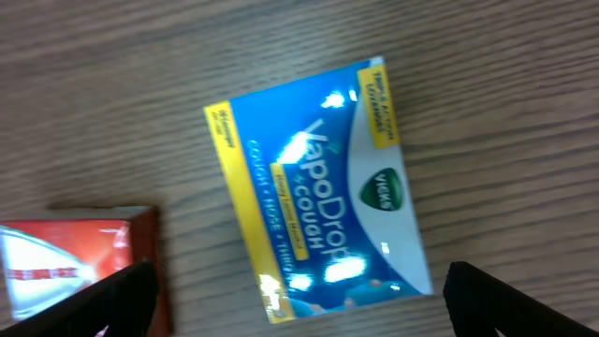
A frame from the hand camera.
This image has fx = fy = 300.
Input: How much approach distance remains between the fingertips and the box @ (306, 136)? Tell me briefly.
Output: Approximately 54 millimeters.
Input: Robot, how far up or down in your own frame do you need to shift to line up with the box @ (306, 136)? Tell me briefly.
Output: The box @ (306, 136) is 29 millimeters up.
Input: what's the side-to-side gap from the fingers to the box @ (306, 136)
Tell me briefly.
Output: My estimate is 4 millimeters to the right.
